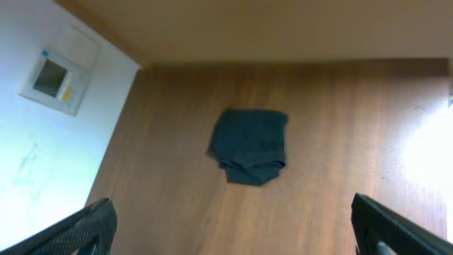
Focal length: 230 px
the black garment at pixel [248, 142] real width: 16.0 centimeters
